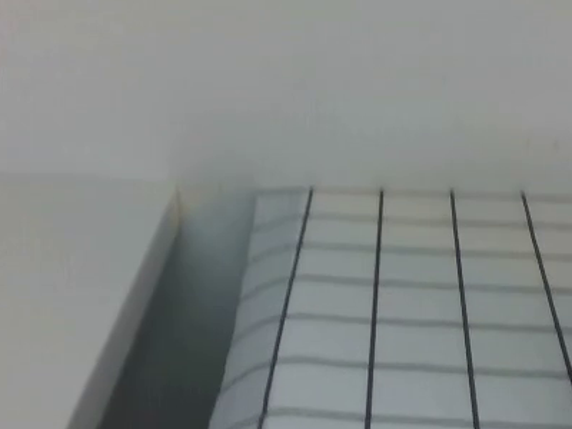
distance camera pixel (196, 33)
Measure in millimeters.
The depth is 592 mm.
Find the depth of pixel (531, 398). Measure in millimeters.
That's 414 mm.
Of pixel (73, 278) and pixel (441, 153), which has the smaller depth?
Pixel (73, 278) is in front.
camera to pixel (255, 43) distance pls
Measure in millimeters.
Roughly 591 mm.
Between pixel (120, 219) and pixel (342, 296), which is at greater depth?
I think pixel (120, 219).
Let me check the distance from pixel (120, 219) to pixel (441, 153). Measure in millimeters.
Somewhere around 228 mm.
